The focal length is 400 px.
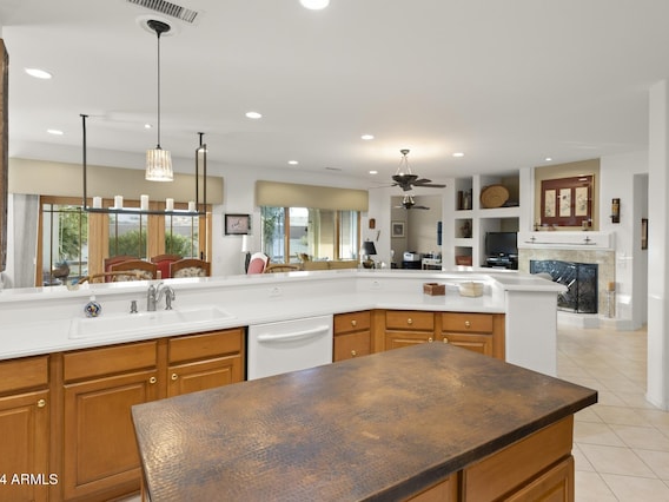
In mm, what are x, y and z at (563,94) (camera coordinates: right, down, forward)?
(2074, -1412, 3545)

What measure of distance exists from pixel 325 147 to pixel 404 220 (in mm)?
6615

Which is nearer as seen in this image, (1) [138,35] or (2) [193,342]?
(2) [193,342]

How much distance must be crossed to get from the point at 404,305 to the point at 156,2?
2.48 metres

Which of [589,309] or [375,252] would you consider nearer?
[589,309]

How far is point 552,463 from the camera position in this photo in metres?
1.16

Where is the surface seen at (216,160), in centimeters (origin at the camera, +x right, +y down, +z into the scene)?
(-203, -155, 699)

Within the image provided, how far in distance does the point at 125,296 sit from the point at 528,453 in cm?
246

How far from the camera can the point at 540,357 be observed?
296 centimetres

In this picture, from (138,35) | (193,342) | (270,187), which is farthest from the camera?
(270,187)

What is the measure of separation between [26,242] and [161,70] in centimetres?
404

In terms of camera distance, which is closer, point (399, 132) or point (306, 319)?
point (306, 319)

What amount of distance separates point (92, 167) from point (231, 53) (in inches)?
167

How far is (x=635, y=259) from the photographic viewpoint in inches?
231

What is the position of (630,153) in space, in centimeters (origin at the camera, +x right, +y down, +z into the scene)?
(445, -146, 585)

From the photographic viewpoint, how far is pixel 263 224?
7747 mm

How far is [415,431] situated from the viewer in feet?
3.18

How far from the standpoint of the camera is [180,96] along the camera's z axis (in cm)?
378

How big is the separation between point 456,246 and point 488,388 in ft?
25.2

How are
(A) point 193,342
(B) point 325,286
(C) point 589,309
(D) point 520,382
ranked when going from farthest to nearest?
1. (C) point 589,309
2. (B) point 325,286
3. (A) point 193,342
4. (D) point 520,382

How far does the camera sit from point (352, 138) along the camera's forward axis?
526 cm

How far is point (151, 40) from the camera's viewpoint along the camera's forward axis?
2.72 meters

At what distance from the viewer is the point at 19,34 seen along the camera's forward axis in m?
2.68
